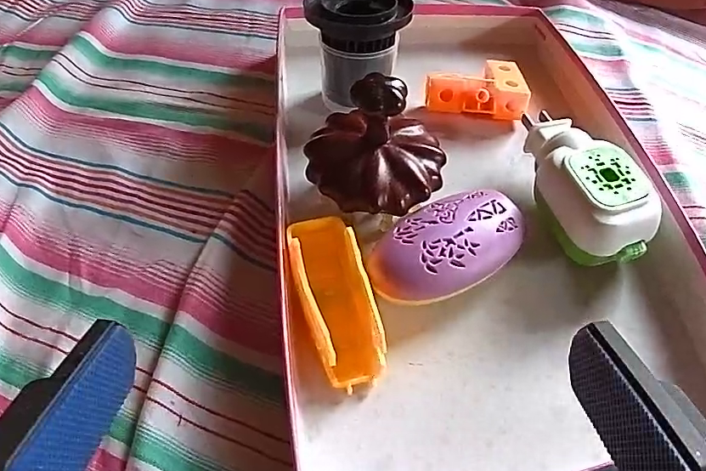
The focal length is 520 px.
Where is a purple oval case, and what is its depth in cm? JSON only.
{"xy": [456, 241], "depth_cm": 20.4}
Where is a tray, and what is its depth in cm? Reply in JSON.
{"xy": [471, 414], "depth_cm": 18.0}
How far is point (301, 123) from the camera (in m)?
0.29
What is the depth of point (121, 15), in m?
0.38
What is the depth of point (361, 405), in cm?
18.3
